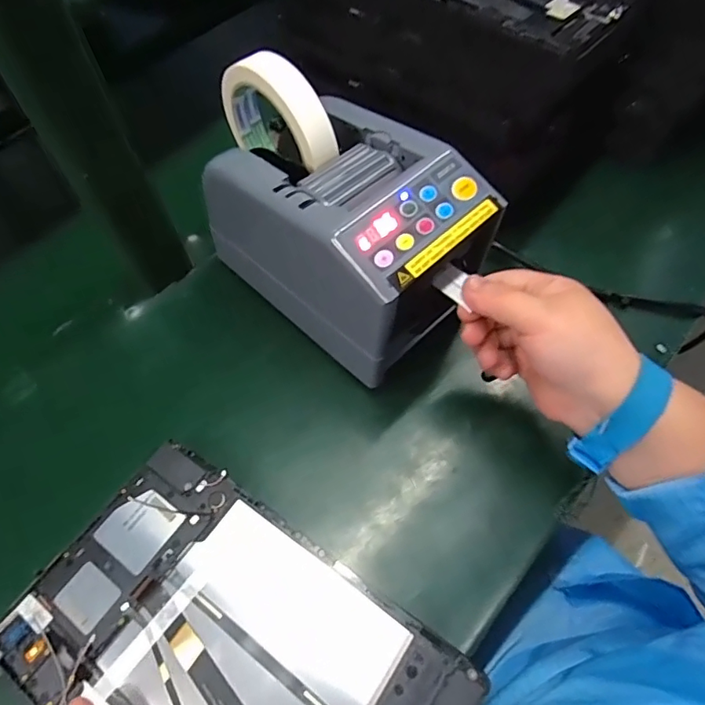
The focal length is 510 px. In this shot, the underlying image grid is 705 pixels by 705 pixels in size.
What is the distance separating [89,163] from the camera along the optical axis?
327mm

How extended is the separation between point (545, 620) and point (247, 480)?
26.8 cm

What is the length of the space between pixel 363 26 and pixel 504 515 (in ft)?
1.244

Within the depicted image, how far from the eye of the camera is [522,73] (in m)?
0.348

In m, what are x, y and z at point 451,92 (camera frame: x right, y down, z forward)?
(0.074, -0.194, 0.381)

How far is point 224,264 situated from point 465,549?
0.964 feet

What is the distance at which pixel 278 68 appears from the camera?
31.1 centimetres

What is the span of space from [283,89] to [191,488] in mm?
252

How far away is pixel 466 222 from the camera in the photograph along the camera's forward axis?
0.976 ft

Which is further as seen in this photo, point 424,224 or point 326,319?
point 326,319

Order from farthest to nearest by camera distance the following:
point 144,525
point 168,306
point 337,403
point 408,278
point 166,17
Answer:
point 166,17 → point 168,306 → point 337,403 → point 144,525 → point 408,278

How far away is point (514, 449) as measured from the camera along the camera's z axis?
0.354 meters

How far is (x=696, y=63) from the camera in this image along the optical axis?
0.463 m

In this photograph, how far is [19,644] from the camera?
28.4cm

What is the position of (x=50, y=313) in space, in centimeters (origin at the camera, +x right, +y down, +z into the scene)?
(-25.2, -3.2, 42.6)

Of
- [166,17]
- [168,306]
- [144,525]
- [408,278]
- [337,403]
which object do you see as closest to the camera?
[408,278]

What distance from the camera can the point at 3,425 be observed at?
38.8 cm

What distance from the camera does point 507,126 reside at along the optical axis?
1.238 feet

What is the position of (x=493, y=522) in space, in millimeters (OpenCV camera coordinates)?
(90, 109, 327)

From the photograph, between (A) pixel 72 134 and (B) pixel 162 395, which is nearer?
(A) pixel 72 134

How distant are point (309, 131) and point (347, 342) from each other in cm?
13.6

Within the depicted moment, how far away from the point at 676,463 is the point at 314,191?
9.94 inches
